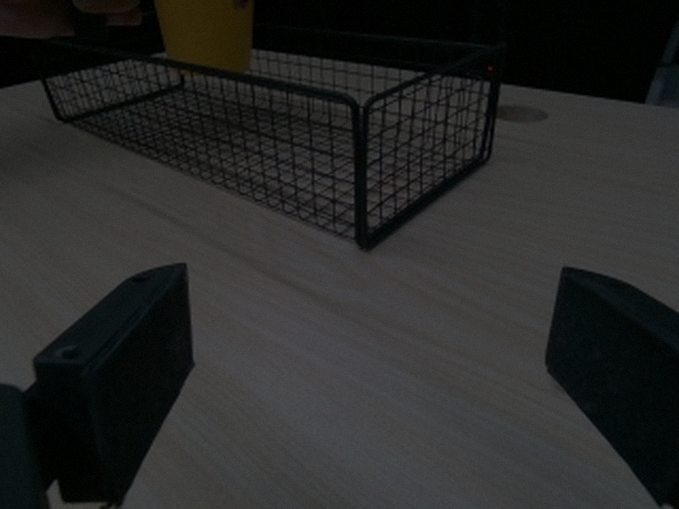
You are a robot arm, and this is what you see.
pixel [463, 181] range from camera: 306 mm
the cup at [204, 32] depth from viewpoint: 310 mm
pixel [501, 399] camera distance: 165 mm
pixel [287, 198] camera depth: 292 mm
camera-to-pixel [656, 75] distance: 1673 mm
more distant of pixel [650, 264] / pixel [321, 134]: Pixel [321, 134]
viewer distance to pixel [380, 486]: 140 mm
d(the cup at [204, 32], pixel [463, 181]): 202 mm
